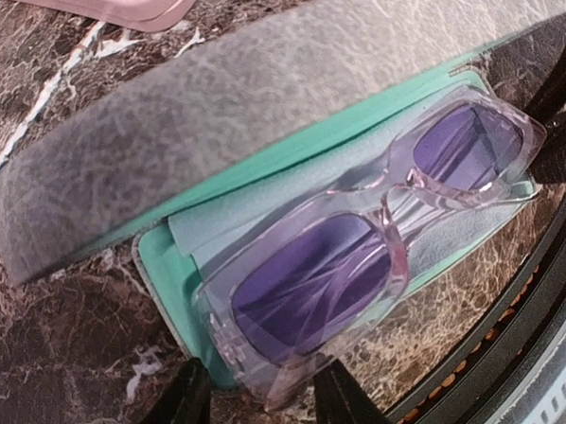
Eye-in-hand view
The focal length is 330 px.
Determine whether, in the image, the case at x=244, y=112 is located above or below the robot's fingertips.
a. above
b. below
a
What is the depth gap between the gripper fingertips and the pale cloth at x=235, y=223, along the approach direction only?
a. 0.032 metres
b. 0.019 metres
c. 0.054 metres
b
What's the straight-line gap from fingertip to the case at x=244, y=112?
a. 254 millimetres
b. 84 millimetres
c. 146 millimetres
b
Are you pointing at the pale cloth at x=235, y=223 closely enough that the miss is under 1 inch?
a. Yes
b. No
b
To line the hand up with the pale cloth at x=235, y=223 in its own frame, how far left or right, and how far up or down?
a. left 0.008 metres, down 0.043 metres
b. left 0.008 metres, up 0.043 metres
b
